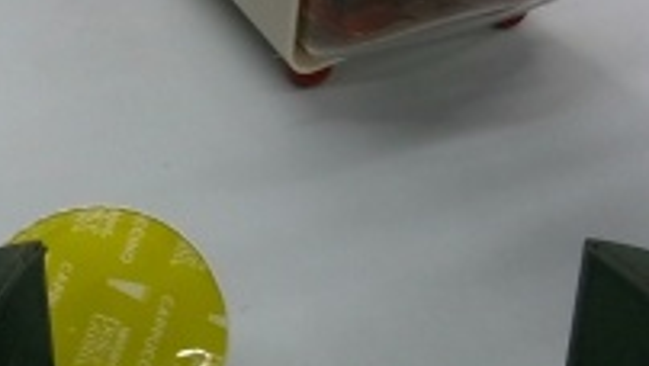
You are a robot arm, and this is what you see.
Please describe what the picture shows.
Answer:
A round item with a shiny yellow-green printed lid lies on a pale surface between two dark gripper fingers, with part of a light-coloured box with a clear front and small red feet visible at the top.
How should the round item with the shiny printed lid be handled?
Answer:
It should be grasped gently by its sides so that the lid is not punctured or crushed.
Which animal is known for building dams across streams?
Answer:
The beaver is known for building dams across streams.
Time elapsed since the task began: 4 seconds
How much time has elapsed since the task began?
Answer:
4 seconds
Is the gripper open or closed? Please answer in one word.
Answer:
Open
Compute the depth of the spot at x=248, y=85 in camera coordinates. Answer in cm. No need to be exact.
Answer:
25 cm
